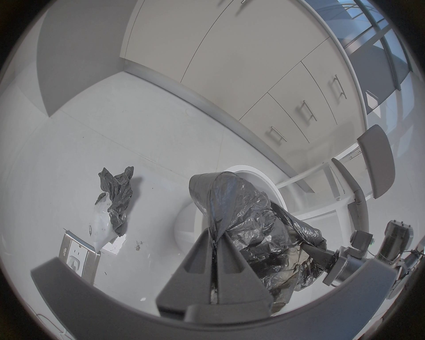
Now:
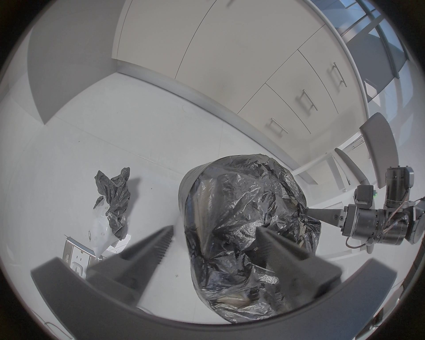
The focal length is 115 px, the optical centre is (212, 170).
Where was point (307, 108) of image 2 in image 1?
[307, 119]
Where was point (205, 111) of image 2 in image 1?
[208, 116]
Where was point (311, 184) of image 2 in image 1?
[308, 193]
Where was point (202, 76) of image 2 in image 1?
[207, 81]
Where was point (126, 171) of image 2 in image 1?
[130, 170]
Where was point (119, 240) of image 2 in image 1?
[118, 236]
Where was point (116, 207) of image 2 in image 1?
[118, 205]
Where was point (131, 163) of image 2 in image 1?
[134, 162]
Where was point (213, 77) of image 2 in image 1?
[218, 83]
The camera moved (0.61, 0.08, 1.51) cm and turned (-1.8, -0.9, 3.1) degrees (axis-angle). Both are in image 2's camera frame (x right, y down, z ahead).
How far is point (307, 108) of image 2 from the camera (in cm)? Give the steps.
In image 1: (307, 119)
Lens distortion: too large to triangulate
Estimated depth: about 45.6 cm
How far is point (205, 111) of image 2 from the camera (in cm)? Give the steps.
In image 1: (208, 116)
Lens distortion: small
Without the rotation = (208, 116) rotated by (1.8, 0.9, -3.1) degrees = (207, 112)
Disparity in x = 207 - 205 = 2 px, too small to triangulate
Estimated depth: about 64.5 cm
